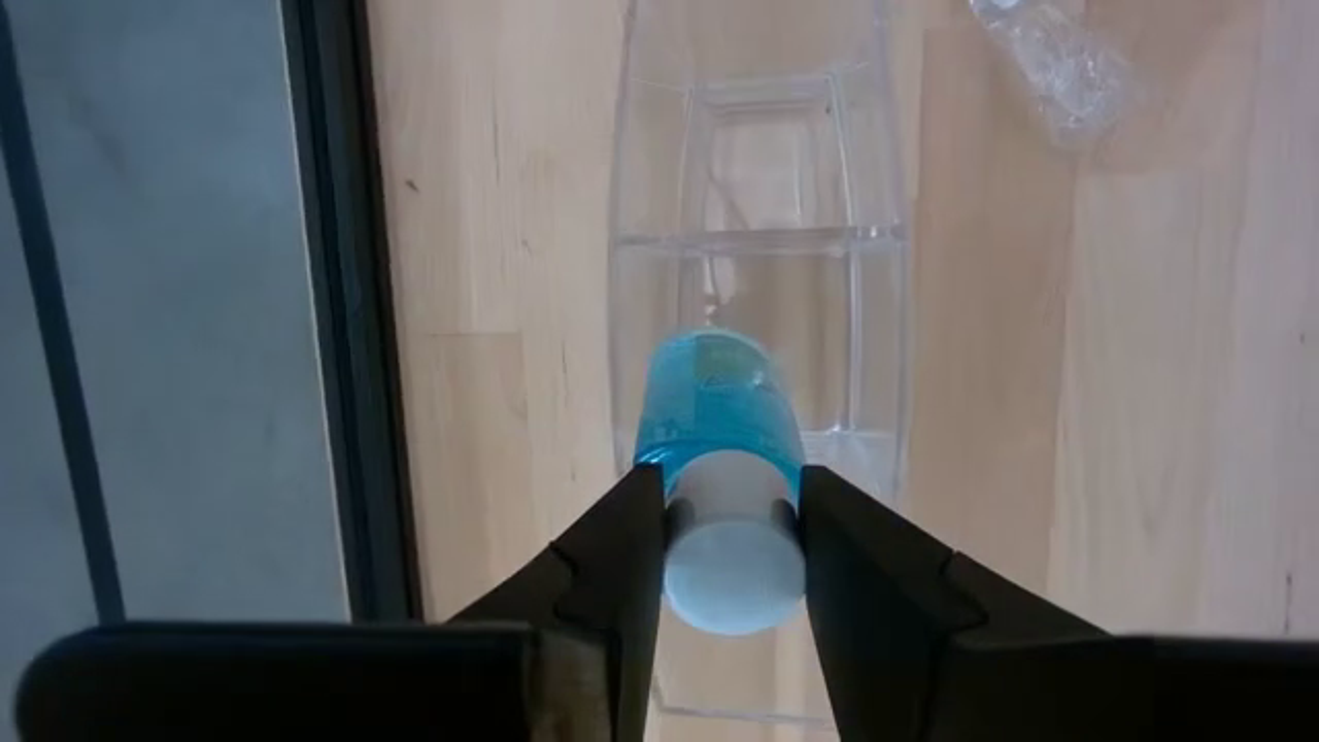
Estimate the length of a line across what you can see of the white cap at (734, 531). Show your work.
Actual span ≈ 2.8 cm
Edges: (734, 452), (734, 633)
Span in pixels = 633 - 452 = 181 px
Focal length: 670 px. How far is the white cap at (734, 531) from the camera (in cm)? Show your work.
Depth = focal length × actual span / span in pixels = 670 × 2.8 / 181 = 10.4 cm
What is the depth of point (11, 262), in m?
1.32
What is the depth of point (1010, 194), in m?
0.21
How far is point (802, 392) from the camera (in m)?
0.23
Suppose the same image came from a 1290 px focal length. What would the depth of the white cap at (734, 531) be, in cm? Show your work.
Depth = focal length × actual span / span in pixels = 1290 × 2.8 / 181 = 20.0 cm
